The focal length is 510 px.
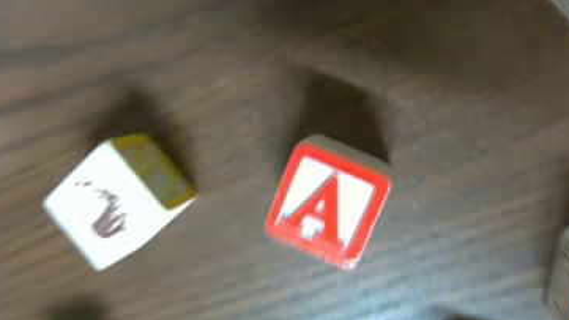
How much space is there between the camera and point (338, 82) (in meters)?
0.173

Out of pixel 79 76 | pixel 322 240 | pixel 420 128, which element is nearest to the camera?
pixel 322 240

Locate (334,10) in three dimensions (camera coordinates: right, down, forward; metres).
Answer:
(0.017, -0.049, 0.171)

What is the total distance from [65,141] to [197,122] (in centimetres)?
5.4

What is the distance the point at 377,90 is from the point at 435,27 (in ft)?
0.087

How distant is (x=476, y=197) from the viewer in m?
0.168

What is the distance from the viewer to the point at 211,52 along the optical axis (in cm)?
18.0

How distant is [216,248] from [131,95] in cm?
6.4

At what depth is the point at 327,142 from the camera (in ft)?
0.530

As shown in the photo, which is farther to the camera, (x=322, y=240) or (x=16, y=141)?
(x=16, y=141)

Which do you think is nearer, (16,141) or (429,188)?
(429,188)

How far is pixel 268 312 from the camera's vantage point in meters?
0.186

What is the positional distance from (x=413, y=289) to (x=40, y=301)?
5.85 inches

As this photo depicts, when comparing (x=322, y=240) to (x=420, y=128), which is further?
(x=420, y=128)

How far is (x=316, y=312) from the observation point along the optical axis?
0.599ft

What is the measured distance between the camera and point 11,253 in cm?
20.5

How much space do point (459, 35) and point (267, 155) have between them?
0.074 meters

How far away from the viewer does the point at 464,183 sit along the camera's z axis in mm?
168

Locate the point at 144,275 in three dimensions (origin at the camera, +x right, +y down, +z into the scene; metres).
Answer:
(-0.054, 0.044, 0.194)

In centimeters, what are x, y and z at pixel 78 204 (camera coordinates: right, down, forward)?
(-6.6, 1.4, 16.2)

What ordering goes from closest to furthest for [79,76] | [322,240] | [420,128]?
1. [322,240]
2. [420,128]
3. [79,76]

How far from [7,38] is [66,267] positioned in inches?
3.56

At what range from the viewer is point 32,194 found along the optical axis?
0.200 metres
